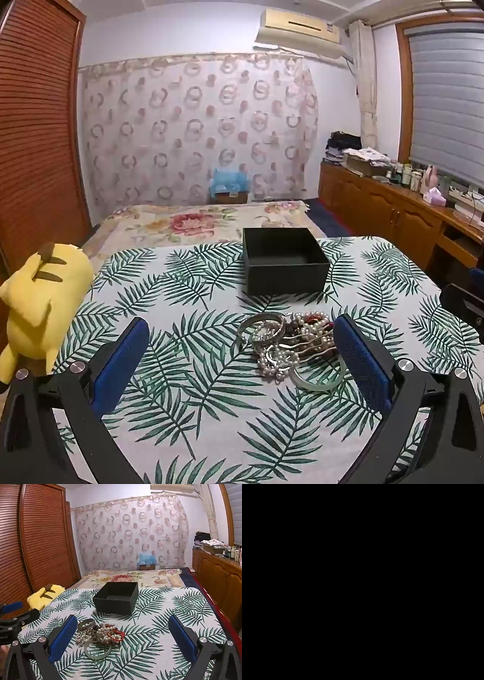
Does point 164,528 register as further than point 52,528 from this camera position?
Yes

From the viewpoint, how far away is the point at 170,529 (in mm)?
1822

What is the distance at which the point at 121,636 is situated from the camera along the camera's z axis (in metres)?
0.250

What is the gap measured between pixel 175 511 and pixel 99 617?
2268 mm

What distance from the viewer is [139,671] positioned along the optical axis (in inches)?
6.57

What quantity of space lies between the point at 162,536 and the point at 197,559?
0.803 metres

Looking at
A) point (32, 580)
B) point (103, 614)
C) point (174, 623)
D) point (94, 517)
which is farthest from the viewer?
point (94, 517)

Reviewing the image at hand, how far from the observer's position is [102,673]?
168 millimetres

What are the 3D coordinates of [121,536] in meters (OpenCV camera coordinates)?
(-0.001, -0.901, 2.086)

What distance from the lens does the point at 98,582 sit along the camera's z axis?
135.6 cm

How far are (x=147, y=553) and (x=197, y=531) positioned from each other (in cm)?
120.5

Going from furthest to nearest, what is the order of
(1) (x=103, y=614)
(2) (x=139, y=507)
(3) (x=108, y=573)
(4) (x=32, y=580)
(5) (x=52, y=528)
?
(2) (x=139, y=507)
(3) (x=108, y=573)
(5) (x=52, y=528)
(4) (x=32, y=580)
(1) (x=103, y=614)

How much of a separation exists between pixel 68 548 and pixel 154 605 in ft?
4.483

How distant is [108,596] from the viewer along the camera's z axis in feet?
1.511

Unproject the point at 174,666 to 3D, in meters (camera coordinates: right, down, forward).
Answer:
(0.107, 0.172, 0.157)

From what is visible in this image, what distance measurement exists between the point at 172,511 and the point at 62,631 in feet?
7.751

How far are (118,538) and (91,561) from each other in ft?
2.575

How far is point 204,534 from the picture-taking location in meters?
1.510

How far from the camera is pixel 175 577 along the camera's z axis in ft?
4.001

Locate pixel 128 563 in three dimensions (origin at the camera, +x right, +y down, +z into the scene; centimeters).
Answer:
(15.4, -39.1, 227.0)

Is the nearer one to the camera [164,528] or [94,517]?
[164,528]

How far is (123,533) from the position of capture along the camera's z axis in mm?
2056

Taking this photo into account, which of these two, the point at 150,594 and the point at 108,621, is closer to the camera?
the point at 108,621
